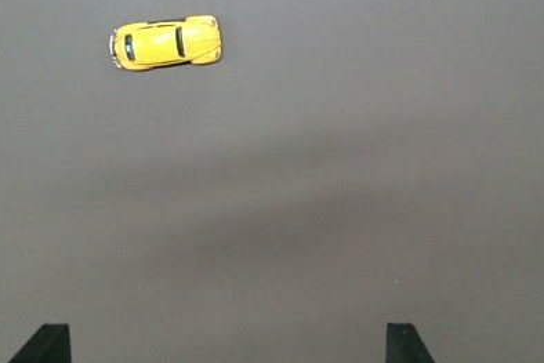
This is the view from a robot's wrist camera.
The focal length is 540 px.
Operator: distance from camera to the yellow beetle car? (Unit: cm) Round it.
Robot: 52 centimeters
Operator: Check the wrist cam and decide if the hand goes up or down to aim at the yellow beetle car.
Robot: Up
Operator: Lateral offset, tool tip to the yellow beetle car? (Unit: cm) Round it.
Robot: 11 centimeters to the left
